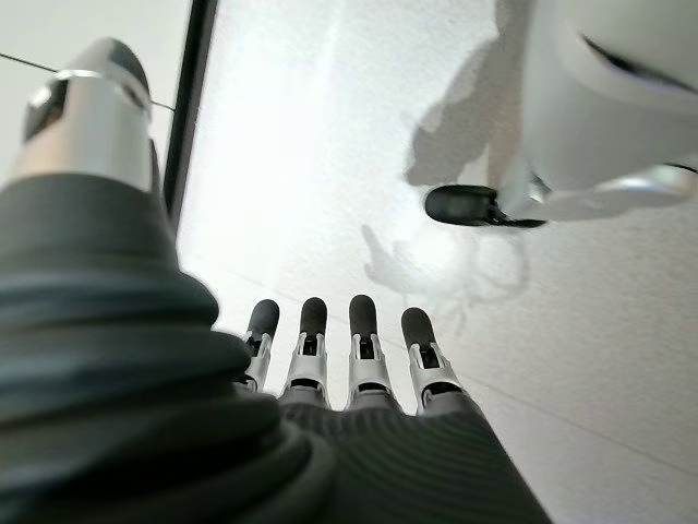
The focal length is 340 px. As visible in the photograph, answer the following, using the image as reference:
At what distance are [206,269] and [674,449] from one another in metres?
0.86

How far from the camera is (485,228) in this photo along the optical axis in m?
0.58

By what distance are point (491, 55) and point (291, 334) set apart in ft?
1.96

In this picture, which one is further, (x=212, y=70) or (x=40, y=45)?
(x=212, y=70)

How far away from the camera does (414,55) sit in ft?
1.85

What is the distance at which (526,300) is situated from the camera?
573 millimetres

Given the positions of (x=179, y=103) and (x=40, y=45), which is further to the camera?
(x=179, y=103)

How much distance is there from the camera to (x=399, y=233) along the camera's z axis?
60.7cm

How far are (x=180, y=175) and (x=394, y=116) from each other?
0.43 metres

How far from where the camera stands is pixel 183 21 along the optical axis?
22.40 inches

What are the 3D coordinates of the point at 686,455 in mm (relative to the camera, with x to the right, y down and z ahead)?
(541, 317, 523)

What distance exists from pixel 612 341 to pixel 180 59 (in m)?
0.82

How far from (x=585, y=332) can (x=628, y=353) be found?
62mm

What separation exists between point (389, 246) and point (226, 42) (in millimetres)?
493

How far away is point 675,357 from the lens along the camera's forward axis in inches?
20.20

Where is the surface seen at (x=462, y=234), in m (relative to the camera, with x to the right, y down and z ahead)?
(0.235, -0.017, 0.592)

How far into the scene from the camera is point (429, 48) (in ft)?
1.82

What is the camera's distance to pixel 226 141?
2.334 ft

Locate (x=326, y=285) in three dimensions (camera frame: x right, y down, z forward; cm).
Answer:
(0.2, 8.1, 66.5)

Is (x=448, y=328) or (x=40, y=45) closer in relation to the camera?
(x=40, y=45)

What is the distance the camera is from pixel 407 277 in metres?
0.61
